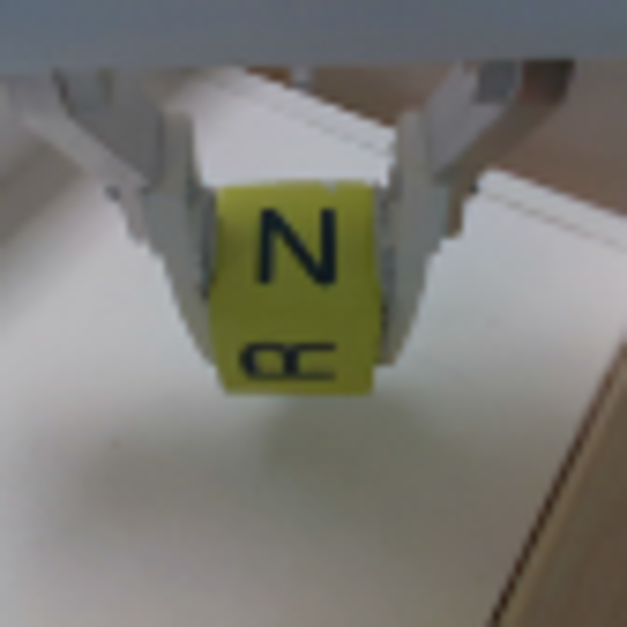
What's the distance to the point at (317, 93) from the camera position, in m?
0.442 meters
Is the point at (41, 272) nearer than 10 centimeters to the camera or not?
No
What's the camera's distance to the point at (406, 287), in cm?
18.2 centimeters
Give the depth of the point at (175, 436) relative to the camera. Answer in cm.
22.6 centimeters
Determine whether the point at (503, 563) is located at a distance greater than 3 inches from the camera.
Yes
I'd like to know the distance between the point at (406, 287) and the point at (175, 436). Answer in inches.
3.4 inches
